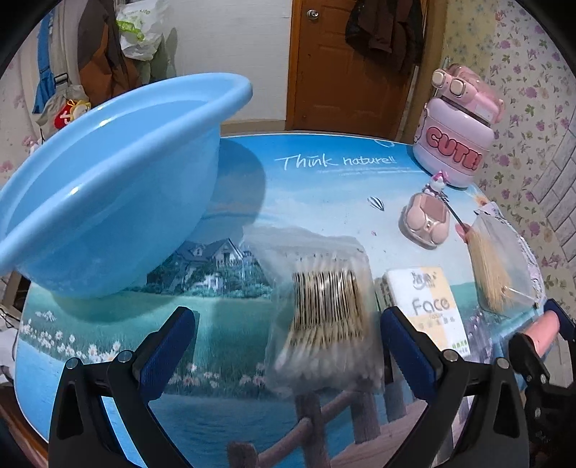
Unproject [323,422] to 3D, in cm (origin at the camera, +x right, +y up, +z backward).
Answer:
(1.8, -8.8, -8.2)

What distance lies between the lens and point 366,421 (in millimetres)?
81

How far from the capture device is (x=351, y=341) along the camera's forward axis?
91mm

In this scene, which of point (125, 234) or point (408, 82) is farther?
point (408, 82)

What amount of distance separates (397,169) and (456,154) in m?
0.08

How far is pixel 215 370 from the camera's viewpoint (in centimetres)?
9.7

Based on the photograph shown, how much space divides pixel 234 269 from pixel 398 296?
9.9 cm

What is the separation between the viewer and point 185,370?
9.4 cm

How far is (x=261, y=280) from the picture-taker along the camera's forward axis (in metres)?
0.13

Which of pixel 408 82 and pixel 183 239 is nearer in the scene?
pixel 183 239

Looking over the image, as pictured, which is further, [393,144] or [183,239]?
[393,144]

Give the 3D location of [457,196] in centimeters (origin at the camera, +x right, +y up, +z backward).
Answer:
(21.4, 5.9, -21.4)

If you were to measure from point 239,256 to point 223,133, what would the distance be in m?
1.56

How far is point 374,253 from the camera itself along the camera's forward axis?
0.15 metres

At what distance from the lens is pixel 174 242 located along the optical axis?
0.12 metres

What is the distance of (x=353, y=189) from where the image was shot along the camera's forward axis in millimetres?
198

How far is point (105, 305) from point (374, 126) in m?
1.82

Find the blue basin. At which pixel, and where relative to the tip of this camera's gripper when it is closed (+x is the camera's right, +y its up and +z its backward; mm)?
(108,187), offset (-51, 51, 84)
